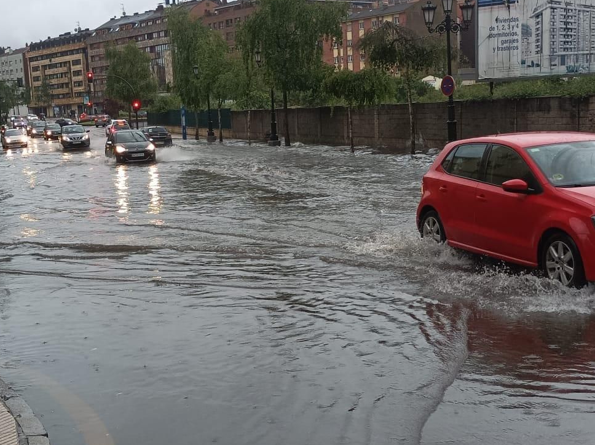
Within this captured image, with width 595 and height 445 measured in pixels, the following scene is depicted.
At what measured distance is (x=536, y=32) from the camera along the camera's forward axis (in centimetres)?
4131

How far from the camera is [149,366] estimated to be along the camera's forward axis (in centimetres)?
711

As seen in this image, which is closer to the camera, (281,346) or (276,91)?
(281,346)

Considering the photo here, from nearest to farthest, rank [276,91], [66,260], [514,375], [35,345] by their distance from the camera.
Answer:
[514,375]
[35,345]
[66,260]
[276,91]

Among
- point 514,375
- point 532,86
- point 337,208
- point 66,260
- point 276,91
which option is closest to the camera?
point 514,375

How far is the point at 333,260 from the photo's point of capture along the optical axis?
39.9 feet

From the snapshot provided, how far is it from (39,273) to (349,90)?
1406 inches

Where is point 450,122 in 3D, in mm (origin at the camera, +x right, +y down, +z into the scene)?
(4719, -3100, 28920)

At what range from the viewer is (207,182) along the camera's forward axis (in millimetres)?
27443

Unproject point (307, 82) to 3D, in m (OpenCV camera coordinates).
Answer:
(0.51, -7.60, 50.42)

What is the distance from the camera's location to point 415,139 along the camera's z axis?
3993cm

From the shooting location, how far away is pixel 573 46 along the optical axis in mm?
40903

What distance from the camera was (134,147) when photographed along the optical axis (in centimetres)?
4080

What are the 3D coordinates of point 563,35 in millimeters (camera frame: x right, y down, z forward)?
(11500, -8092, 40927)

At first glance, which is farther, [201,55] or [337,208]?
[201,55]

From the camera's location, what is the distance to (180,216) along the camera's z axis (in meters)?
18.2

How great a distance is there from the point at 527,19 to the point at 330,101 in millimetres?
15086

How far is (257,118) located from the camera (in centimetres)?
6216

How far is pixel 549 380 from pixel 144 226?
11.1 m

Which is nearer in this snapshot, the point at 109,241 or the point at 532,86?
the point at 109,241

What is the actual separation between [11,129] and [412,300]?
67.3 meters

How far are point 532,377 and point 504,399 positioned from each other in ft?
1.97

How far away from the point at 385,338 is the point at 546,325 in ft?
4.82
